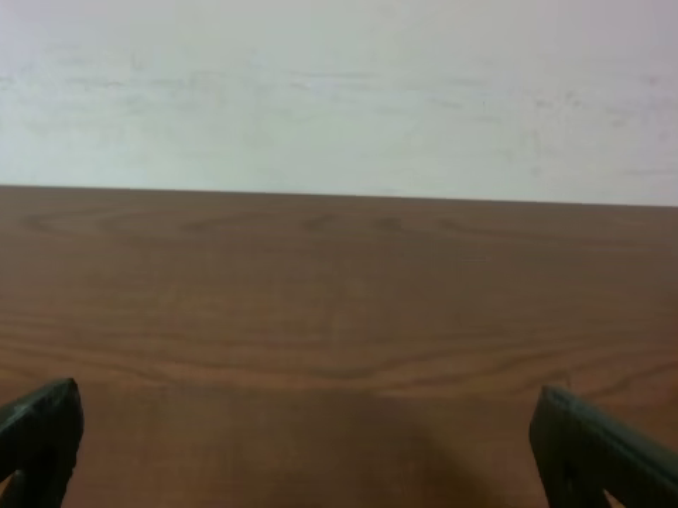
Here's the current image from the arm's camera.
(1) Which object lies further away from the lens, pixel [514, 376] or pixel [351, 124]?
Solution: Pixel [351, 124].
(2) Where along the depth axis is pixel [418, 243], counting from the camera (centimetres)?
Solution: Roughly 52.2 centimetres.
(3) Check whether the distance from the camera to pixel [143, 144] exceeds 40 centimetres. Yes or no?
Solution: Yes.
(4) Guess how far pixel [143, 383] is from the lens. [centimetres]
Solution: Roughly 31.8 centimetres.
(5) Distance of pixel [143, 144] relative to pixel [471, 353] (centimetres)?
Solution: Roughly 47.3 centimetres.
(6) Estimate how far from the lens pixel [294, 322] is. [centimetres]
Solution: Roughly 38.9 centimetres.
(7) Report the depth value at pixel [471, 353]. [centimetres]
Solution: Roughly 36.8 centimetres.
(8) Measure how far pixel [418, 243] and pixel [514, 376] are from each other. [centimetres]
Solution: Roughly 20.5 centimetres.
